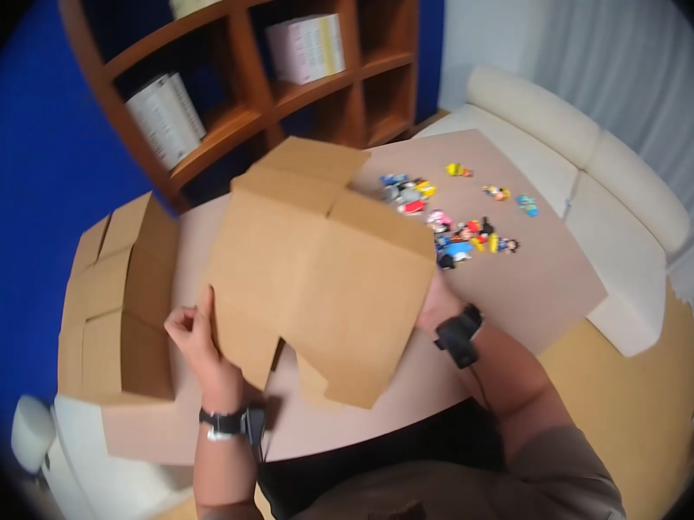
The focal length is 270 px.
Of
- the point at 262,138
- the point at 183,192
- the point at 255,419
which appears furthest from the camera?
the point at 262,138

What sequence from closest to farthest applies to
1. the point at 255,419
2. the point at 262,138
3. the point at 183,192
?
the point at 255,419
the point at 183,192
the point at 262,138

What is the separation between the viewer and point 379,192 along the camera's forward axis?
58.4cm

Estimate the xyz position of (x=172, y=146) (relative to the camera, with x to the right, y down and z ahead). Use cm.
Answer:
(-49.8, -31.7, 58.2)

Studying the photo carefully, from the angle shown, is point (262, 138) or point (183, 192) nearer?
point (183, 192)

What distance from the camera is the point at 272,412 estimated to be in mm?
377

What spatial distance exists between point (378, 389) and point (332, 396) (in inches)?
2.39

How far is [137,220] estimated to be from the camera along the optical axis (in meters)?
0.434

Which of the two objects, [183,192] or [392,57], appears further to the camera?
[392,57]

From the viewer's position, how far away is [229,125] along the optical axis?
67.6cm

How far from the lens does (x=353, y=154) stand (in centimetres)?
37.8

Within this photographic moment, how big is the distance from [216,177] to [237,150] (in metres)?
0.105

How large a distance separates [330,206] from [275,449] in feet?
1.286

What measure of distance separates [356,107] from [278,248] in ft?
2.764

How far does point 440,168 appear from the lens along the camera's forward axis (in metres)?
0.609

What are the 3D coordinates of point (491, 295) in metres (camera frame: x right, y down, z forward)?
(0.266, 0.067, 0.437)

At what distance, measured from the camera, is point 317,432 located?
0.359 meters

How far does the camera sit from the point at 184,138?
1.967 ft

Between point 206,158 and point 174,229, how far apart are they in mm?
244

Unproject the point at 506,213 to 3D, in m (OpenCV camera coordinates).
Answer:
(0.362, -0.104, 0.518)

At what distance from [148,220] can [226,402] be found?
41.9 centimetres

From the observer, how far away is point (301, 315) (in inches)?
11.68
